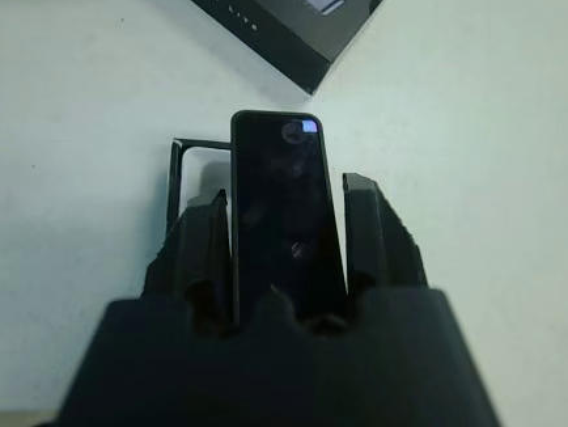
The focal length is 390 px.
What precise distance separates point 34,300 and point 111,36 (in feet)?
0.355

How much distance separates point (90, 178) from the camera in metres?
0.147

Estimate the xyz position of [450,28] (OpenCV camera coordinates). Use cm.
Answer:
(9.1, -10.1, 20.9)

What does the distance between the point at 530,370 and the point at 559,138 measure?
12.4 cm

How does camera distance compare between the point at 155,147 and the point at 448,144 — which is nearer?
the point at 155,147

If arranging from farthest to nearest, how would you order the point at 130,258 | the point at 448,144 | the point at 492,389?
the point at 448,144, the point at 492,389, the point at 130,258

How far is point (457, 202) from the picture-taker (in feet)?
0.611

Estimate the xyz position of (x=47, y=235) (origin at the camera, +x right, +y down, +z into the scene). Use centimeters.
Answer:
(-8.5, 0.8, 13.9)

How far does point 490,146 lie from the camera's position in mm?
199

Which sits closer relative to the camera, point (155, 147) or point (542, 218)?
point (155, 147)

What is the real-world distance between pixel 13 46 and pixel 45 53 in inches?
0.45

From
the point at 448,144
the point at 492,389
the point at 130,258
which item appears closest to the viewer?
the point at 130,258

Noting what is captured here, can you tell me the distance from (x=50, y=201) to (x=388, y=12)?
18.2cm

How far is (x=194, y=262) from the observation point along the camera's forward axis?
82 millimetres

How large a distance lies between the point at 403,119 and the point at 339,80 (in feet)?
0.121

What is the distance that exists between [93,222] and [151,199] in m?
0.022

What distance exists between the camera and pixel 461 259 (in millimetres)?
180

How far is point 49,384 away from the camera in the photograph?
13.0cm

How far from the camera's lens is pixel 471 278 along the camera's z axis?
0.588ft

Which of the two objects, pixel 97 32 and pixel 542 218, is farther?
pixel 542 218

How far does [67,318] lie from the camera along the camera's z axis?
136 mm

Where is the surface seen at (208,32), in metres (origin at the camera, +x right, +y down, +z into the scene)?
(-0.034, -0.081, 0.172)

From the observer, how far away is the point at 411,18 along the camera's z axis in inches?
8.01
